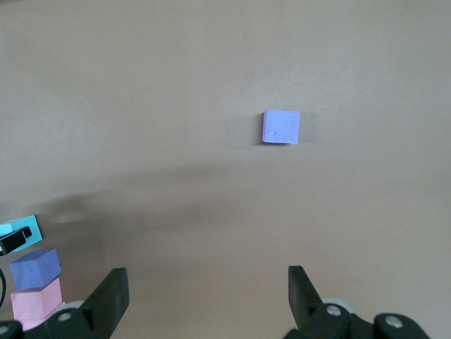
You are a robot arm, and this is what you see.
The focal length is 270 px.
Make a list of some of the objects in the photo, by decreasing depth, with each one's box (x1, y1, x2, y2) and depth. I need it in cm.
1. cyan block: [0, 215, 42, 251], 56.8 cm
2. pink cube: [11, 278, 62, 320], 54.1 cm
3. cyan block: [10, 249, 61, 290], 53.8 cm
4. cyan block: [262, 110, 300, 144], 49.9 cm

